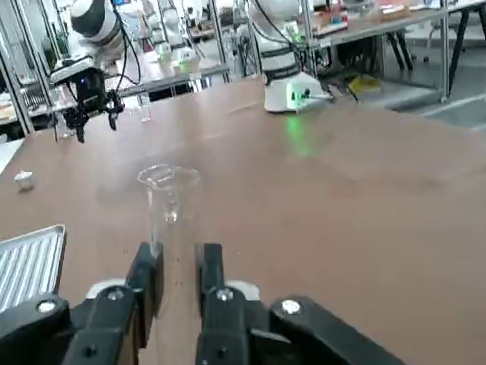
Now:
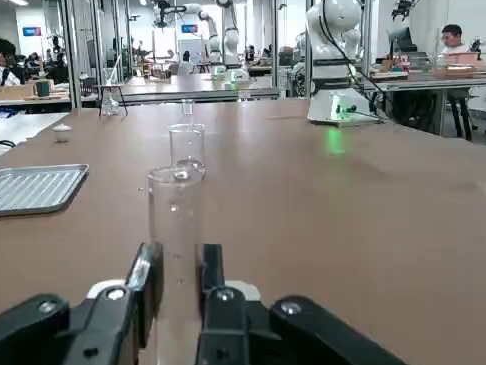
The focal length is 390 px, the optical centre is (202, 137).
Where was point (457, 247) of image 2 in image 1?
[431, 272]
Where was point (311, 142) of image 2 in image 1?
[275, 144]
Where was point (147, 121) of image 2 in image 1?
[107, 139]
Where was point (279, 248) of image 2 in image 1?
hidden
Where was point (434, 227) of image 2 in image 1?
[407, 248]
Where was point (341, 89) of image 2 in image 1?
[292, 76]
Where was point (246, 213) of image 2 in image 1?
[234, 264]
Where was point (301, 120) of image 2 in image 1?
[259, 111]
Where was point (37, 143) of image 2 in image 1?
[1, 197]
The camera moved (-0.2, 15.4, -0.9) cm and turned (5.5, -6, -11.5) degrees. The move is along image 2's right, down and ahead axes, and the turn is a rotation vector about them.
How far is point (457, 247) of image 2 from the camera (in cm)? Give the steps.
In image 1: (431, 272)
Lens distortion: small
Without the rotation = (431, 272) rotated by (-5.5, 6, 11.5) degrees = (462, 380)
Parallax in y = 380 − 247 = 133 px
Pixels from centre = 380 − 137 = 243 px
Depth = (focal length × move down − pixels from centre × move ahead) / parallax = (390 × 15.4 − 243 × (-0.9)) / 133 = (6006 − (-218.7)) / 133 = 6224.7 / 133 = 46.8 cm
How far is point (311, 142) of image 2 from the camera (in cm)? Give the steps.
In image 1: (275, 144)
Lens distortion: small
Without the rotation = (275, 144) rotated by (-5.5, 6, 11.5) degrees = (312, 201)
Parallax in y = 201 − 142 = 59 px
Pixels from centre = 201 − 137 = 64 px
Depth = (focal length × move down − pixels from centre × move ahead) / parallax = (390 × 15.4 − 64 × (-0.9)) / 59 = (6006 − (-57.6)) / 59 = 6063.6 / 59 = 102.8 cm
